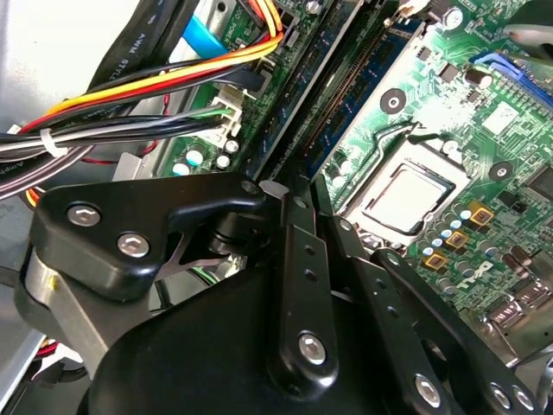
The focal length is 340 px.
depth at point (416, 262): 21.0 centimeters
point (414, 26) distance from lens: 12.2 centimeters
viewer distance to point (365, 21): 13.4 centimeters
